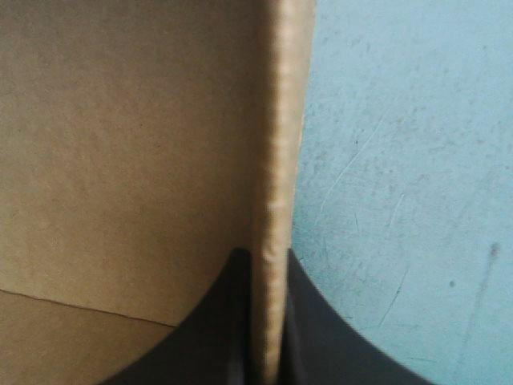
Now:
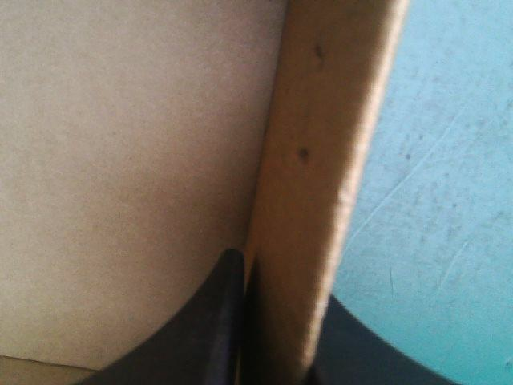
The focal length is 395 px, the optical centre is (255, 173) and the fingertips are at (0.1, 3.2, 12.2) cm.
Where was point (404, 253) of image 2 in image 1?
[362, 203]
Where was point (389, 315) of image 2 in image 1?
[359, 245]
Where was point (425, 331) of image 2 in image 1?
[385, 257]
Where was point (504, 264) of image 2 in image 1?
[432, 209]
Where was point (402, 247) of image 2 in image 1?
[361, 198]
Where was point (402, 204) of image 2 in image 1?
[357, 171]
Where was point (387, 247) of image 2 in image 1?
[351, 199]
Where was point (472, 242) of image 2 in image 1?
[407, 195]
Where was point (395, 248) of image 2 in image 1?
[356, 199]
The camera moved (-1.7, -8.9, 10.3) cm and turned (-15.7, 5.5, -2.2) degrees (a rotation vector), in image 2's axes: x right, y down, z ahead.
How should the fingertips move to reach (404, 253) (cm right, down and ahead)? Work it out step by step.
Match in image 1: (362, 203)
Lens distortion: small
With the camera's turn undone = (362, 203) rotated by (15.7, -5.5, 2.2) degrees = (324, 98)
Parallax in y = 98 − 253 = -155 px
Pixels from centre = 98 − 173 = -75 px
Depth = (focal length × move down − pixels from centre × move ahead) / parallax = (395 × (-8.9) − (-75) × 10.3) / (-155) = (-3515.5 − (-772.5)) / (-155) = -2743 / (-155) = 17.7 cm
Right of the camera = (x − centre x) × depth / focal length = (404 − 255) × 17.7 / 395 = 6.7 cm
Down from the camera = (y − centre y) × depth / focal length = (253 − 173) × 17.7 / 395 = 3.6 cm
Offset = (right, down, depth) − fingertips = (6.7, 3.6, 17.7) − (0.1, 3.2, 12.2) = (6.6, 0.4, 5.5) cm
Is that point where the fingertips would close? no
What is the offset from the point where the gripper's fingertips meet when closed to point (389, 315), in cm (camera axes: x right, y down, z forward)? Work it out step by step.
Match in image 1: (359, 245)
Lens distortion: small
With the camera's turn undone = (359, 245) rotated by (15.7, -5.5, 2.2) degrees = (317, 139)
Parallax in y = 139 − 315 = -176 px
Pixels from centre = 139 − 173 = -34 px
Depth = (focal length × move down − pixels from centre × move ahead) / parallax = (395 × (-8.9) − (-34) × 10.3) / (-176) = (-3515.5 − (-350.2)) / (-176) = -3165.3 / (-176) = 18.0 cm
Right of the camera = (x − centre x) × depth / focal length = (389 − 255) × 18.0 / 395 = 6.1 cm
Down from the camera = (y − centre y) × depth / focal length = (315 − 173) × 18.0 / 395 = 6.5 cm
Offset = (right, down, depth) − fingertips = (6.1, 6.5, 18.0) − (0.1, 3.2, 12.2) = (6.0, 3.3, 5.8) cm
Is that point where the fingertips would close? no
